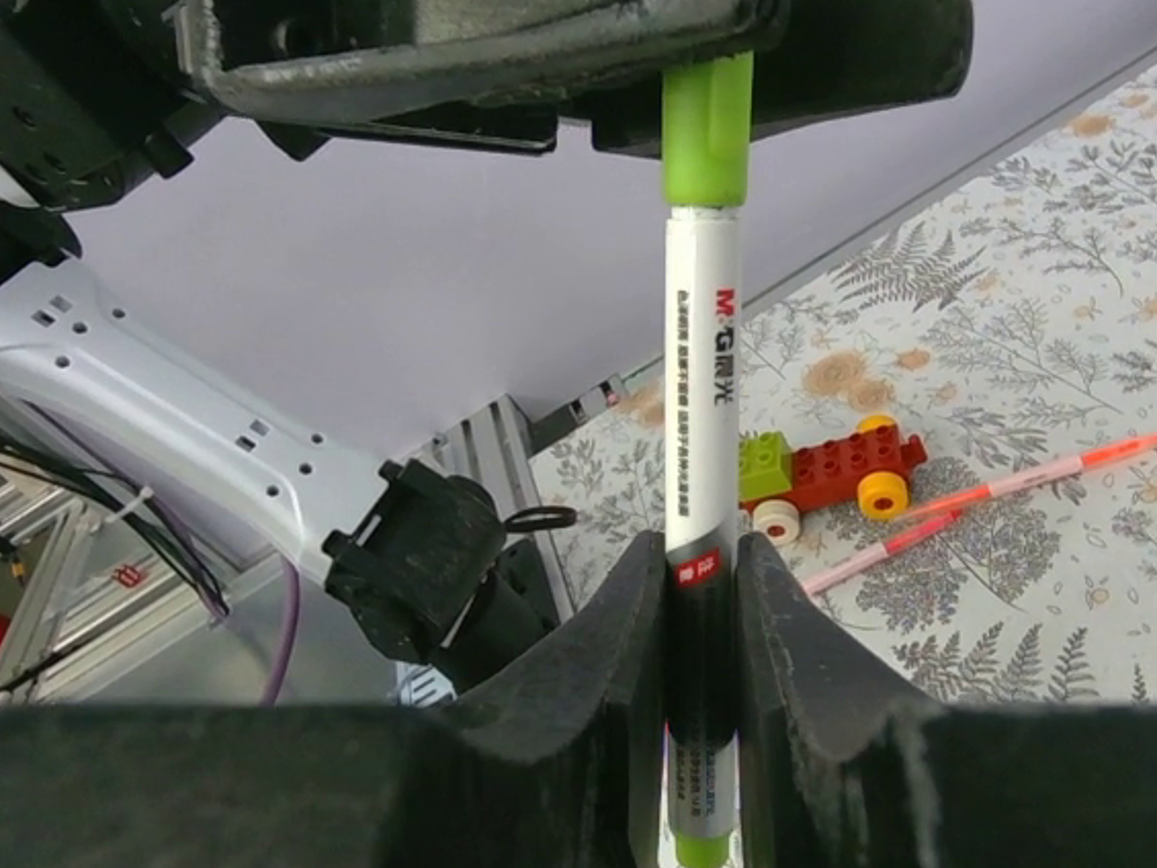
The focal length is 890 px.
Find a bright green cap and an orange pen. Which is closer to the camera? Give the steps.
Bright green cap: at (707, 89), depth ≈ 10.8 cm
Orange pen: at (1033, 478), depth ≈ 46.6 cm
Compare the depths: 10.8 < 46.6
Closer: bright green cap
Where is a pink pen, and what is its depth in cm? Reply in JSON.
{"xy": [875, 553], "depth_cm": 47.6}
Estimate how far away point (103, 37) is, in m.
0.22
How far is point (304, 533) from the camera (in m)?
0.43
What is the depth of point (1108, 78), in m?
0.75
